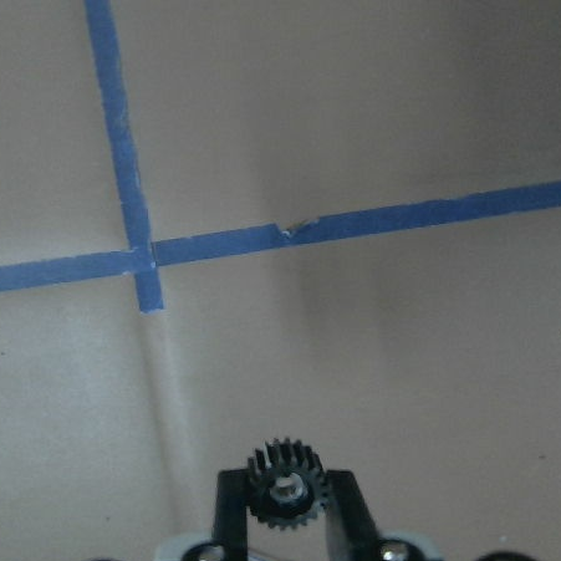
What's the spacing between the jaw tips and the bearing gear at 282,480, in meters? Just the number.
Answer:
0.014
